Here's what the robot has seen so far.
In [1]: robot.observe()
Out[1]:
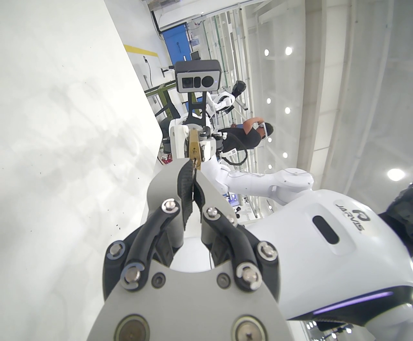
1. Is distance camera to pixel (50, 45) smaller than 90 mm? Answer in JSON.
{"estimate": false}
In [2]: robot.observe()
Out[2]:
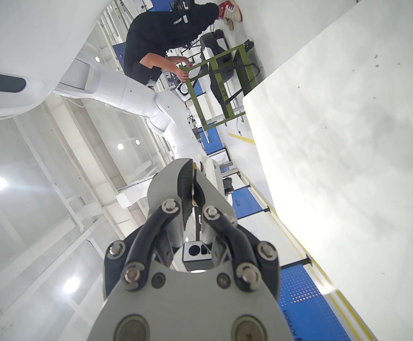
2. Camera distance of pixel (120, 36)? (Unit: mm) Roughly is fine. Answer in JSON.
{"estimate_mm": 4303}
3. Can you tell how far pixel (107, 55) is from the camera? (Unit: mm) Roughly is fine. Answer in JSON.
{"estimate_mm": 4470}
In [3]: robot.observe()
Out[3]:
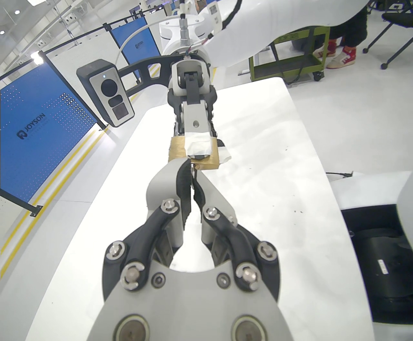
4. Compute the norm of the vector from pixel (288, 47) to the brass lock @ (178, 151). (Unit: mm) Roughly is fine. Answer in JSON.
{"estimate_mm": 2848}
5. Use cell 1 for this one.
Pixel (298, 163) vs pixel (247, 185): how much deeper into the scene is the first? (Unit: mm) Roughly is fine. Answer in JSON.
{"estimate_mm": 4102}
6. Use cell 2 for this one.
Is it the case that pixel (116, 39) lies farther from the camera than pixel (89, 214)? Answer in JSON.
{"estimate": true}
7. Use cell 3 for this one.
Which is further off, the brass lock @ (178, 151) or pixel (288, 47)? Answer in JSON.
{"estimate": "pixel (288, 47)"}
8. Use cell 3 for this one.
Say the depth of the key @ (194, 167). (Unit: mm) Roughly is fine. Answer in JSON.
{"estimate_mm": 131}
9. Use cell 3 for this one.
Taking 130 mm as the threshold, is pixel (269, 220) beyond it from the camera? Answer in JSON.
{"estimate": true}
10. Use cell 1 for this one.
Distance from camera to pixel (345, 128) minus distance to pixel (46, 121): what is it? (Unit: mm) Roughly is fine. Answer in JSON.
{"estimate_mm": 2674}
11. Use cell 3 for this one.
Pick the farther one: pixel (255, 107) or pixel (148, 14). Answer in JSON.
{"estimate": "pixel (148, 14)"}
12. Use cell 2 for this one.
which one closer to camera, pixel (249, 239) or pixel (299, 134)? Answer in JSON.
{"estimate": "pixel (249, 239)"}
